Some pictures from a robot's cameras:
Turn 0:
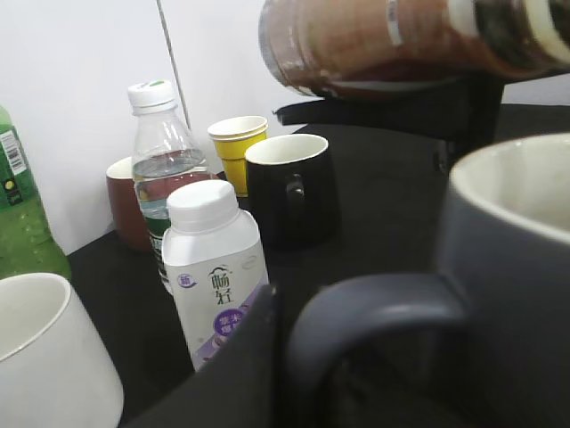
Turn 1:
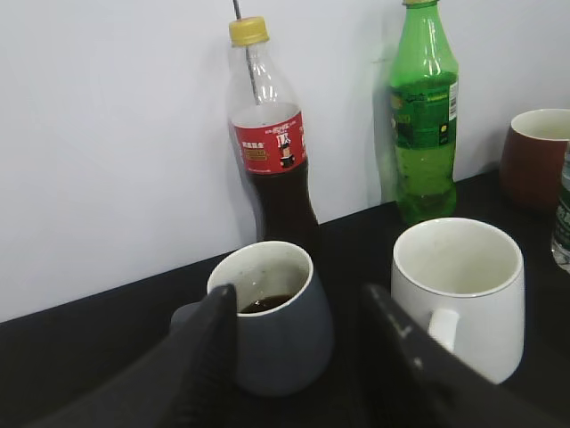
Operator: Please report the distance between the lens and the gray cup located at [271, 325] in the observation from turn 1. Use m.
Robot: Approximately 0.278 meters.
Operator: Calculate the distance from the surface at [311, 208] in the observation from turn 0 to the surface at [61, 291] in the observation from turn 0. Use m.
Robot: That's roughly 0.206 meters.
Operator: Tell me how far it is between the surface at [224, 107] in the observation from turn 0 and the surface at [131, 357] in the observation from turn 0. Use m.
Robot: 0.386 meters or so.
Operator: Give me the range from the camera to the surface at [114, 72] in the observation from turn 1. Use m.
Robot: The depth is 0.373 meters.
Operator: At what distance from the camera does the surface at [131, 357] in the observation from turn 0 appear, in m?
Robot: I'd estimate 0.303 meters.
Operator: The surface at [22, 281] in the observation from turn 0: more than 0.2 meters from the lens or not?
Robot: yes
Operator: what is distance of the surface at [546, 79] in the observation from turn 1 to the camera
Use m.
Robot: Roughly 0.493 meters from the viewpoint.
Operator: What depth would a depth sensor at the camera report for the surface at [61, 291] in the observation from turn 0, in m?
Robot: The camera is 0.246 meters from the surface at [61, 291] in the observation from turn 0.
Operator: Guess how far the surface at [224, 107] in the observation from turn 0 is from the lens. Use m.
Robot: It's 0.608 meters away.
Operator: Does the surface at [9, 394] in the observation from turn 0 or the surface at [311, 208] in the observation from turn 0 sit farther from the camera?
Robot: The surface at [311, 208] in the observation from turn 0.
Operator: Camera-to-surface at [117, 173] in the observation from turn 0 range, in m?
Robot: The depth is 0.437 meters.
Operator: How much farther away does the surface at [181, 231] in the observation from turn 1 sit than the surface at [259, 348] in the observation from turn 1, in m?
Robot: About 0.171 meters further away.
